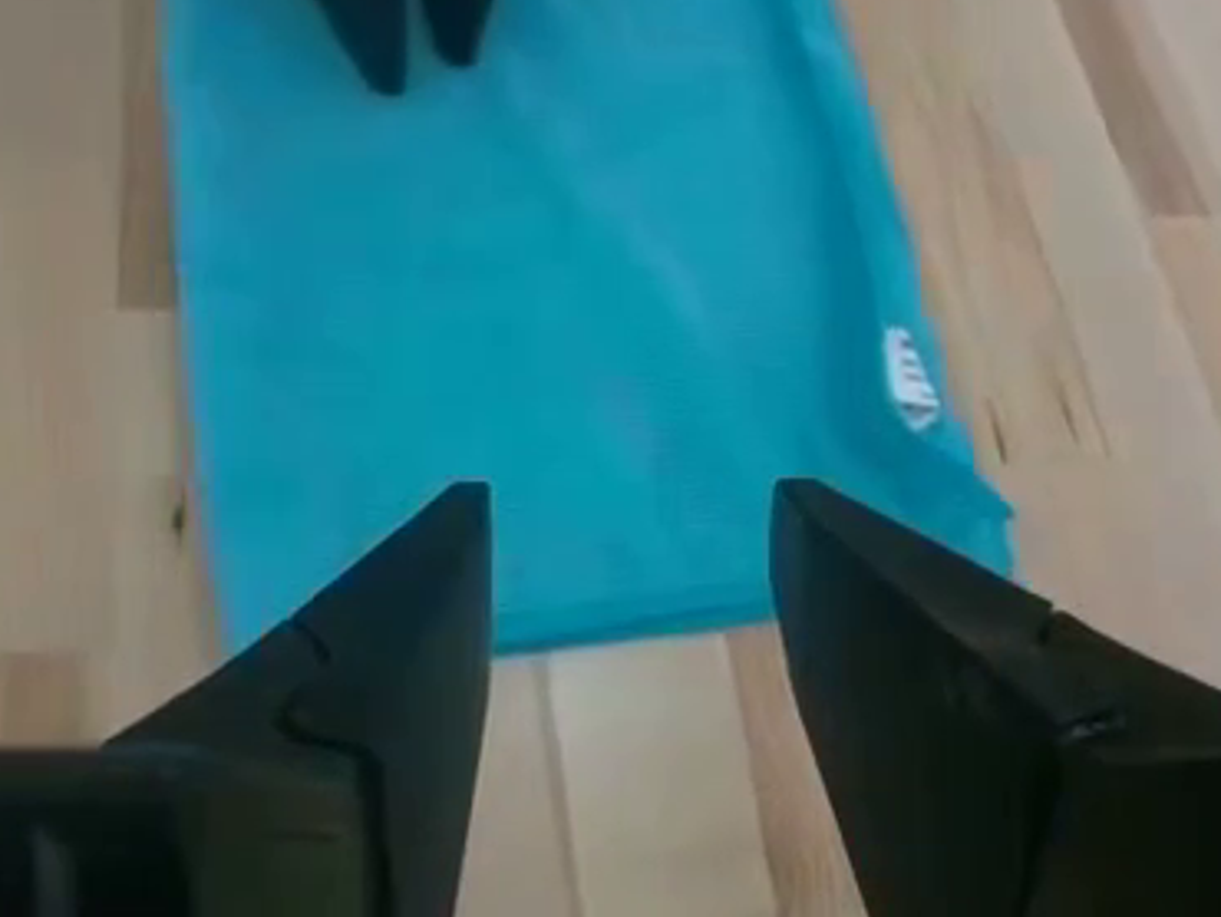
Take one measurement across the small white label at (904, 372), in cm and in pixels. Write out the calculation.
True size ~ 2.8 cm
Opposite edges: (885, 330), (929, 425)
Size in the image = sqrt((929 - 885)**2 + (425 - 330)**2) = 105 px
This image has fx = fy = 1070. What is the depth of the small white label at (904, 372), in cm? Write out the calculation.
Depth = focal length * true size / size in the image = 1070 * 2.8 / 105 = 28.5 cm
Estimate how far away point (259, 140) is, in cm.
26.6
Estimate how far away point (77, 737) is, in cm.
20.4
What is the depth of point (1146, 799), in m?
0.052
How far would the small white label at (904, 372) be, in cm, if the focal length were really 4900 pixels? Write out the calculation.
Depth = focal length * true size / size in the image = 4900 * 2.8 / 105 = 130.7 cm
